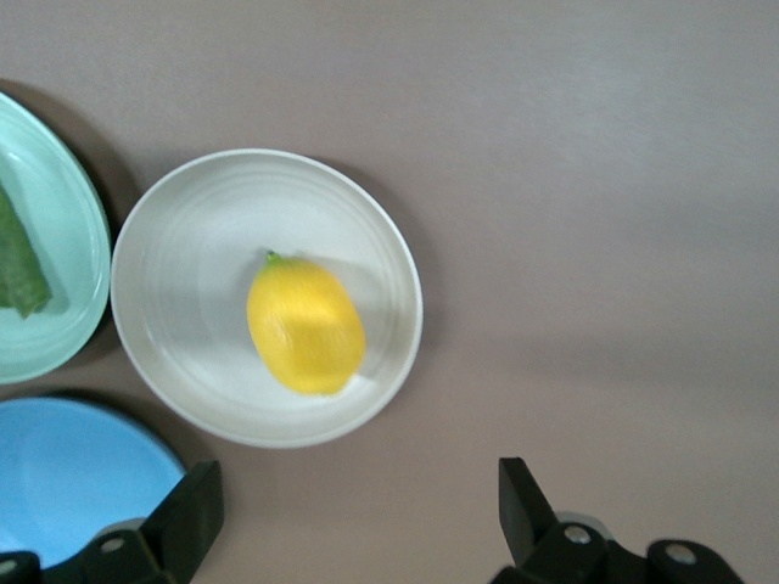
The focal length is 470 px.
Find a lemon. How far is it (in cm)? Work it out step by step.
Position in the image: (306, 324)
Edges: (248, 296), (362, 359)
Size in the image = √((362 - 248)² + (359 - 296)²) = 130 px
True size ≈ 7.4 cm
Depth = focal length · true size / size in the image = 470 · 7.4 / 130 = 26.8 cm
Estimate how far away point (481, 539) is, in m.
0.372
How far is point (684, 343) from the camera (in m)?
0.319
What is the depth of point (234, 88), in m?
0.281
